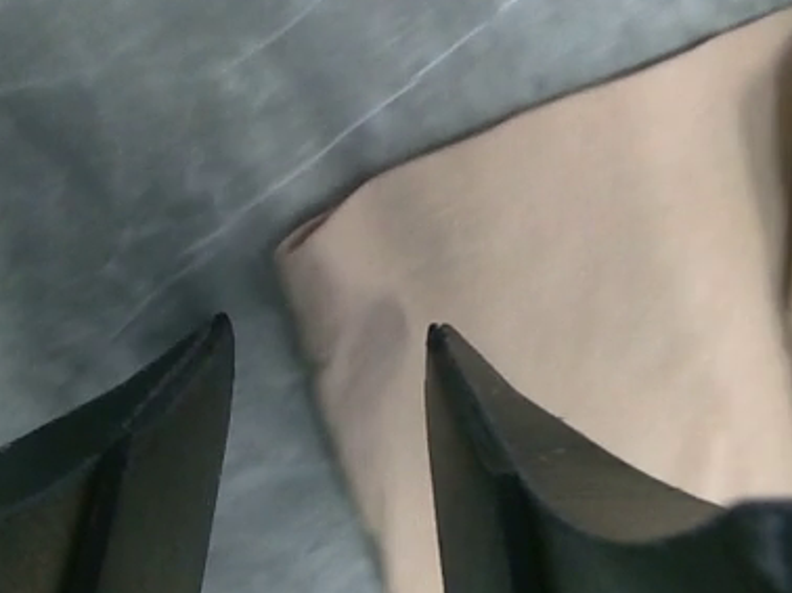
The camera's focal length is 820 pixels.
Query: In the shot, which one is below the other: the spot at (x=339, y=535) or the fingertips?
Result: The spot at (x=339, y=535).
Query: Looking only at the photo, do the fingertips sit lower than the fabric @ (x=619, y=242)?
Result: Yes.
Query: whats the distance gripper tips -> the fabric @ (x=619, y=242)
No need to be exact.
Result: 0.08 meters.
